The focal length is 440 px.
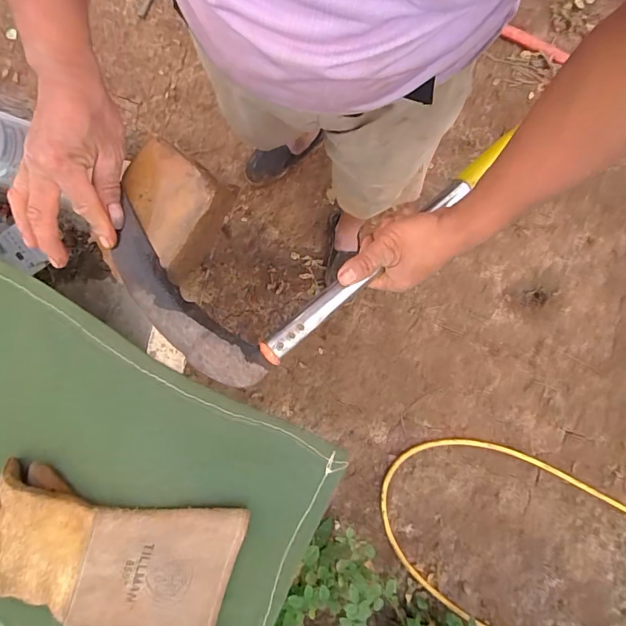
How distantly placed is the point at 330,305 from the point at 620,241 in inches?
46.20

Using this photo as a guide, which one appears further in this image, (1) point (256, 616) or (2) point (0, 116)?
(1) point (256, 616)

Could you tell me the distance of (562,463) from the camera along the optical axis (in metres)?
1.21

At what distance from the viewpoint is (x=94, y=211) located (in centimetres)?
34.6

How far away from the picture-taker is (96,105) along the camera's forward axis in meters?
0.33

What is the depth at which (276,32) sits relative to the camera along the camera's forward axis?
28.5 cm

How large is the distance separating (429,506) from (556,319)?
59.9cm

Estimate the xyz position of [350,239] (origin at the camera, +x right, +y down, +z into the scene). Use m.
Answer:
(0.095, -0.201, 1.147)

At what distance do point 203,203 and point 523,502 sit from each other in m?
1.19

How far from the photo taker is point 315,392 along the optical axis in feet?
3.98

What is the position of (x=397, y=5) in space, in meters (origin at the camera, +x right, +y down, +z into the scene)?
(0.053, -0.196, 0.264)

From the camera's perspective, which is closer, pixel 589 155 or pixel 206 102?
pixel 589 155

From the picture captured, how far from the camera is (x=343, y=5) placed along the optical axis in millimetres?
265

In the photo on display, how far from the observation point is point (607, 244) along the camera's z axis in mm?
1230

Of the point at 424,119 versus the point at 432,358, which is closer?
the point at 424,119

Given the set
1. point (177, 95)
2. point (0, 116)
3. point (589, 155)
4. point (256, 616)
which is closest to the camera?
point (589, 155)

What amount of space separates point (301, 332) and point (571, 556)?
121.3 cm

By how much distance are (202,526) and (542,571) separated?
3.715ft

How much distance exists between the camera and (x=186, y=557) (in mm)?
472

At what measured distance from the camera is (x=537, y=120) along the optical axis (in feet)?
1.14

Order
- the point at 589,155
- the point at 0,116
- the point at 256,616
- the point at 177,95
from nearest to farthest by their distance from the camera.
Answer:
the point at 589,155
the point at 0,116
the point at 256,616
the point at 177,95

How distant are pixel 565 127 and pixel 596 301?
3.548ft

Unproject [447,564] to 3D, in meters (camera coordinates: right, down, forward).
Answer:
(0.339, 0.632, 1.214)
